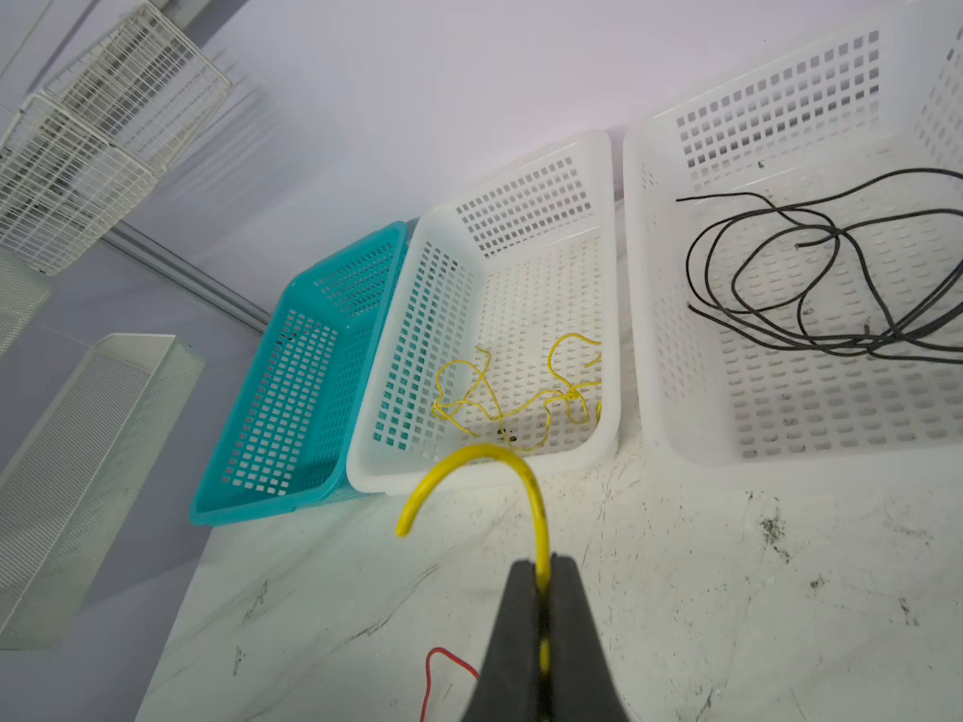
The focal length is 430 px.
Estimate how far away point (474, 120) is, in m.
0.49
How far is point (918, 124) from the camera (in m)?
0.36
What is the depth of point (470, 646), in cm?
36.0
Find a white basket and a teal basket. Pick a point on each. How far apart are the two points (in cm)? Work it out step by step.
White basket: at (511, 262), depth: about 57.3 cm
Teal basket: at (275, 469), depth: about 56.6 cm
Offset across the image: about 40.6 cm
Depth offset = 57.3 - 56.6 = 0.7 cm
Straight-line distance = sqrt(offset across the image^2 + depth offset^2) = sqrt(40.6^2 + 0.7^2) = 40.6 cm
